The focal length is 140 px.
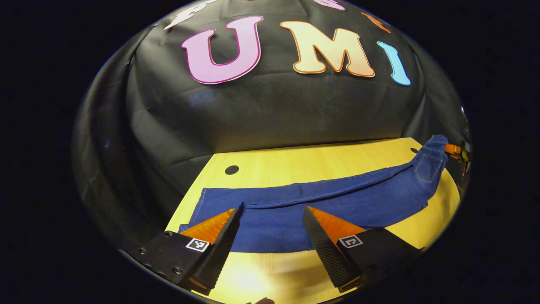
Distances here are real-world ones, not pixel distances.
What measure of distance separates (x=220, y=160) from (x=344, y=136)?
1.804 feet

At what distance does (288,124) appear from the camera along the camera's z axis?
48.4 centimetres

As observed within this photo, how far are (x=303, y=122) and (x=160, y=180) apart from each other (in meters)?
0.830

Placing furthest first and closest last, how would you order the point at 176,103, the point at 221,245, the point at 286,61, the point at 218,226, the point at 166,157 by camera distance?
the point at 166,157
the point at 176,103
the point at 286,61
the point at 218,226
the point at 221,245

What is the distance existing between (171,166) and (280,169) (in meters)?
0.602

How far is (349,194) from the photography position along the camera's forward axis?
29.3cm

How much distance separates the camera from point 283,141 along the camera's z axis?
0.538 m

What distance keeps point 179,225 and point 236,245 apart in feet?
0.623

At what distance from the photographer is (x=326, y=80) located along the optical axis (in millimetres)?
367

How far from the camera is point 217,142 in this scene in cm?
55.9

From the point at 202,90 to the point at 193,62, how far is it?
138mm

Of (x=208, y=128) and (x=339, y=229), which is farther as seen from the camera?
(x=208, y=128)

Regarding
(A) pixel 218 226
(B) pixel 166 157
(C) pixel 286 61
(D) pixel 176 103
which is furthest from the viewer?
(B) pixel 166 157

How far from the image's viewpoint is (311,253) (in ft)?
0.585

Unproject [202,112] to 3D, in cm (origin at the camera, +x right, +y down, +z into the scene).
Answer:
(-25.8, -18.4, 45.6)

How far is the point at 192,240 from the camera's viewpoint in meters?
0.064

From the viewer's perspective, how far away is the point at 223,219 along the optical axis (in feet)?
0.378

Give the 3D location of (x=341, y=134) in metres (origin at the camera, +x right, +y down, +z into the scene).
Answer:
(0.301, -0.091, 0.497)

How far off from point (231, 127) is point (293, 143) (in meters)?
0.261

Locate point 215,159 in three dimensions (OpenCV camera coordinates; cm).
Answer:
(-24.2, 2.6, 57.8)

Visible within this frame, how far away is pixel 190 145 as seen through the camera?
0.557 meters

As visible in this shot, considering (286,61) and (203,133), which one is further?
(203,133)

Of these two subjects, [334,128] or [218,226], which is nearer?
[218,226]
